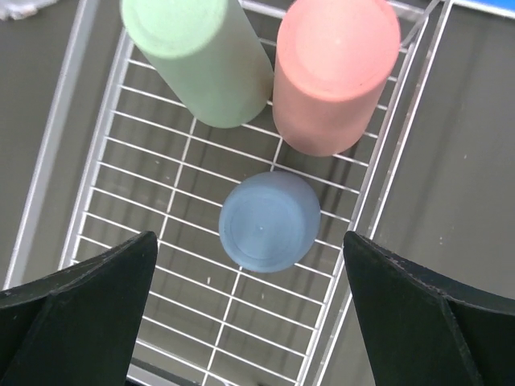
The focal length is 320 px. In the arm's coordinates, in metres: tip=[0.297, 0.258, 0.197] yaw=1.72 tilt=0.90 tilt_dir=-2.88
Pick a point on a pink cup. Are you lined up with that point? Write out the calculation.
Pink cup: at (336, 44)
Where the gripper would land, going straight down: (258, 231)
Error right in the image ≈ 0.041 m
Error up in the image ≈ 0.094 m
Image right, in the arm's axes = (cos(yaw), sin(yaw)) = (cos(1.72), sin(1.72)) = (-0.149, 0.989)
Image up, in the arm's axes = (-sin(yaw), cos(yaw)) = (-0.989, -0.149)
Move = error right * image right + error up * image up = 0.041 * (-0.149, 0.989) + 0.094 * (-0.989, -0.149) = (-0.099, 0.027) m
New position = tip + move = (0.297, 0.258) + (-0.099, 0.027) = (0.198, 0.285) m
Distance to move = sqrt((-0.099)^2 + 0.027^2) = 0.103 m
Lined up (within 0.02 m)? 0.103 >= 0.02, so no
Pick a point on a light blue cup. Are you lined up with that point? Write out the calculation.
Light blue cup: at (269, 224)
Where the gripper would land, going straight down: (258, 231)
Error right in the image ≈ 0.007 m
Error up in the image ≈ 0.003 m
Image right, in the arm's axes = (cos(yaw), sin(yaw)) = (cos(1.72), sin(1.72)) = (-0.149, 0.989)
Image up, in the arm's axes = (-sin(yaw), cos(yaw)) = (-0.989, -0.149)
Move = error right * image right + error up * image up = 0.007 * (-0.149, 0.989) + 0.003 * (-0.989, -0.149) = (-0.004, 0.006) m
New position = tip + move = (0.297, 0.258) + (-0.004, 0.006) = (0.293, 0.264) m
Distance to move = sqrt((-0.004)^2 + 0.006^2) = 0.007 m
Lined up (within 0.02 m)? 0.007 < 0.02, so yes
